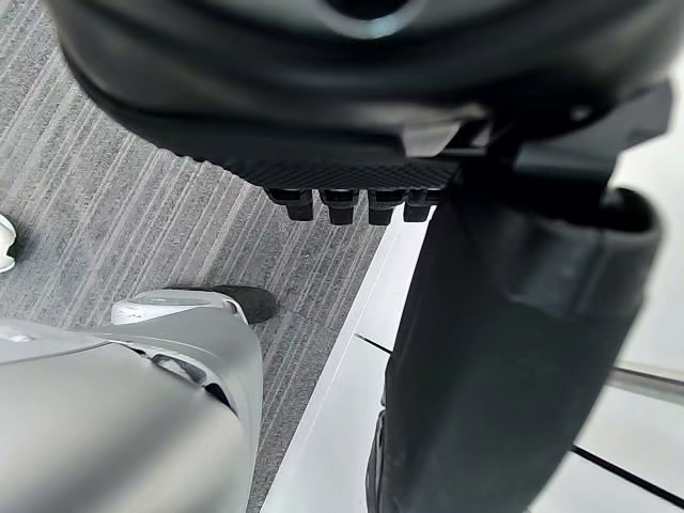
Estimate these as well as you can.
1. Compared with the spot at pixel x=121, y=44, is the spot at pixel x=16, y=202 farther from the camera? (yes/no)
Yes.
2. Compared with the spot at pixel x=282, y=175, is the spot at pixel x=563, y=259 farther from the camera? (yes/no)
No.
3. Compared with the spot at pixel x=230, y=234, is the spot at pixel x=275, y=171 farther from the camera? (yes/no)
No.
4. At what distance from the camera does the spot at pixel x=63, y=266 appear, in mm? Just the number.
534
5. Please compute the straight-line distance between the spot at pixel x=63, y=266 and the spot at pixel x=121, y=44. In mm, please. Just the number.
674
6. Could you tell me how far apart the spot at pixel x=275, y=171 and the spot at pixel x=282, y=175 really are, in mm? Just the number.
3
